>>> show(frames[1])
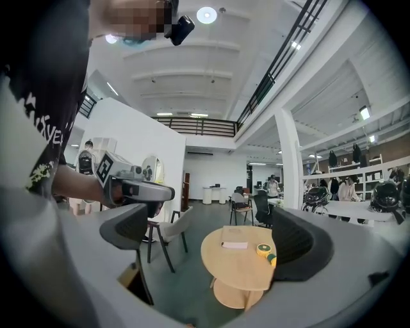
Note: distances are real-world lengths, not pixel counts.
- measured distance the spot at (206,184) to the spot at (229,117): 13.9 ft.
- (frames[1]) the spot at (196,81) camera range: 14.4 ft.
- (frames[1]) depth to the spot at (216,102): 19.1 ft.
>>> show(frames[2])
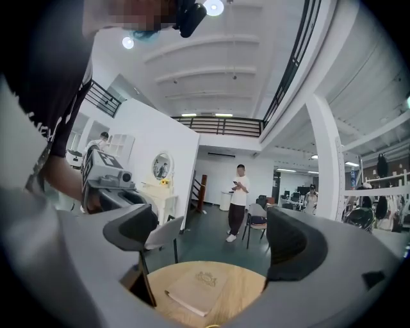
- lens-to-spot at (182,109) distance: 23.4 ft.
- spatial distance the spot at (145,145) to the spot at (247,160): 13.2 ft.
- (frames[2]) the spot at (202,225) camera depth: 7.2 ft.
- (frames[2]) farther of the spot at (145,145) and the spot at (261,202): The spot at (261,202).
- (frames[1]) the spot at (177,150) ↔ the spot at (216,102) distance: 17.6 ft.
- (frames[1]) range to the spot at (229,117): 18.4 ft.
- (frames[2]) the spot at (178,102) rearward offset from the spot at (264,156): 7.8 ft.
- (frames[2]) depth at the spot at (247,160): 13.9 ft.
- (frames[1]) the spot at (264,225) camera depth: 6.7 ft.
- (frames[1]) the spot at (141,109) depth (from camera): 19.3 ft.
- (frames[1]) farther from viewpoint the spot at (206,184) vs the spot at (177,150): The spot at (206,184).
